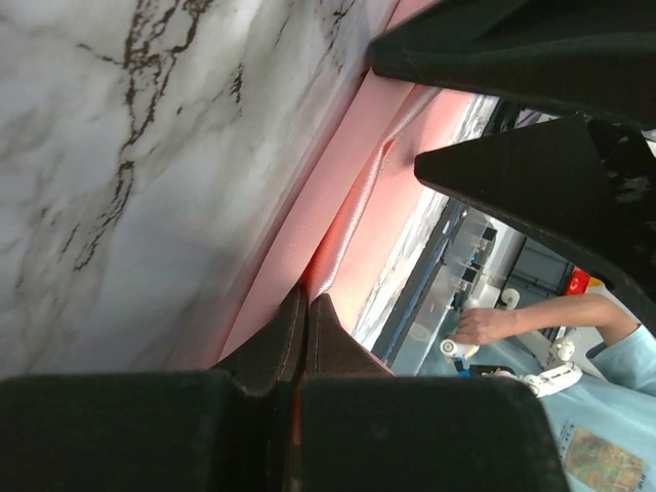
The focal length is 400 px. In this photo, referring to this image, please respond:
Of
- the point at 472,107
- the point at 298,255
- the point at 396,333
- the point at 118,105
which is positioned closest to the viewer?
the point at 118,105

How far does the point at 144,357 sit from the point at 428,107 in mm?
136

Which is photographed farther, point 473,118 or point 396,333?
point 396,333

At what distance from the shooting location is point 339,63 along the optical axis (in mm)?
117

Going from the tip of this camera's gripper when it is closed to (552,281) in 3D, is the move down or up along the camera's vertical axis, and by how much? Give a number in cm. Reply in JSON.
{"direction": "down", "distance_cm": 15.0}

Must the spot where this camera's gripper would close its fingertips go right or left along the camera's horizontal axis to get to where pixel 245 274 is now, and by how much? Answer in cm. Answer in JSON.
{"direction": "left", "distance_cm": 1.9}

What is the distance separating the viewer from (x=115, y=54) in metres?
0.06

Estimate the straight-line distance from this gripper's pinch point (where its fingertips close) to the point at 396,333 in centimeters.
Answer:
28.6

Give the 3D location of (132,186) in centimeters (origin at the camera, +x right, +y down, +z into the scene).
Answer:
(-3.6, -1.2, 7.3)

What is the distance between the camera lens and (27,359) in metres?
0.07

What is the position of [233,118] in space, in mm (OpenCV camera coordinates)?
(-22, -29, 89)

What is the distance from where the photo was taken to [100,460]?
0.03 meters

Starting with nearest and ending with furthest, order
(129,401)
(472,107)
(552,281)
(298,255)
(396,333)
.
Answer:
(129,401), (298,255), (472,107), (396,333), (552,281)

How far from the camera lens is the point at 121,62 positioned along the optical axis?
6.2 cm

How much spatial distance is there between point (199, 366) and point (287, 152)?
67mm

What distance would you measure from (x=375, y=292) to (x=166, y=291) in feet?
0.63

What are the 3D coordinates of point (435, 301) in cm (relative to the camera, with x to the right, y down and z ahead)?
(15.7, 7.6, 60.2)

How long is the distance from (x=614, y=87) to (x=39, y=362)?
0.12 m

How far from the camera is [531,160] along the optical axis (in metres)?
0.15

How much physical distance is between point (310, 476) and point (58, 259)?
60 mm

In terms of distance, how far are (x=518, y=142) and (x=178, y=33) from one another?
0.426 feet

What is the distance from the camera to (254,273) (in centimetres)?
12.4

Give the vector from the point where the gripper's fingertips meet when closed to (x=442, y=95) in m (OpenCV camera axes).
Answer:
(0.053, -0.084, 0.018)

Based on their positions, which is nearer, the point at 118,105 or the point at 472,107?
the point at 118,105

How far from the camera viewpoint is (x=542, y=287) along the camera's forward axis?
222.4 cm

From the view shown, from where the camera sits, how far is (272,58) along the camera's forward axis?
0.09 meters

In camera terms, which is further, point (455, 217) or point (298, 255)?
point (455, 217)
